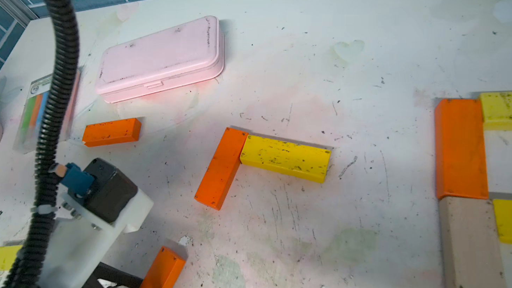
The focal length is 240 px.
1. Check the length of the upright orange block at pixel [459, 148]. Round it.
Roughly 9 centimeters.
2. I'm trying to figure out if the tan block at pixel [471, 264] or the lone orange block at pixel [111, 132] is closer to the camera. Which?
The tan block.
